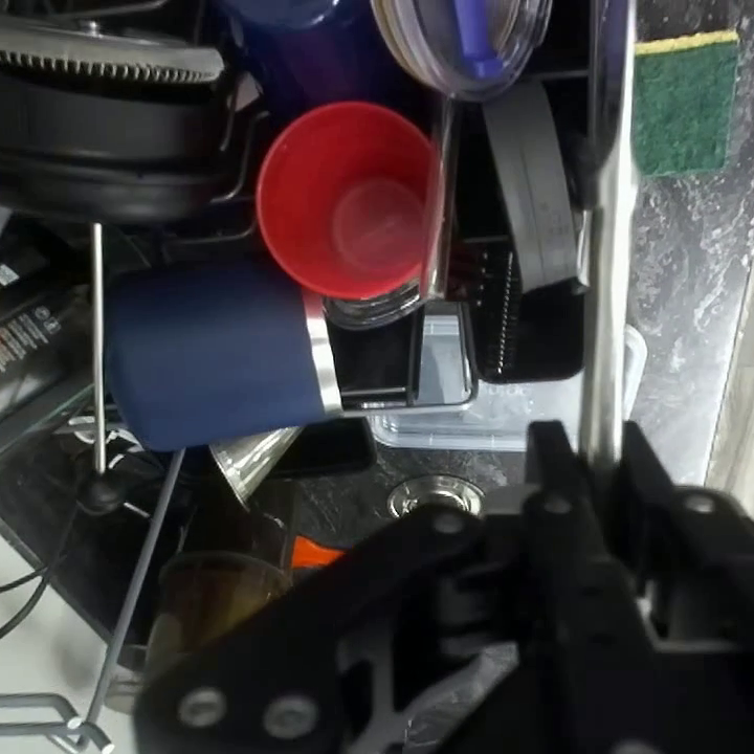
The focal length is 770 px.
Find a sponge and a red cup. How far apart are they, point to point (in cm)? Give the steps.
Sponge: pixel (687, 64), depth: about 43.1 cm
Red cup: pixel (342, 184), depth: about 38.2 cm
Gap across the image: about 20.2 cm
Depth gap = 43.1 - 38.2 = 4.9 cm
Straight-line distance = sqrt(gap across the image^2 + depth gap^2) = sqrt(20.2^2 + 4.9^2) = 20.8 cm
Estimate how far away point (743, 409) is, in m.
2.017
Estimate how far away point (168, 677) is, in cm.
8.8
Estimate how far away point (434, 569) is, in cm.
10.9
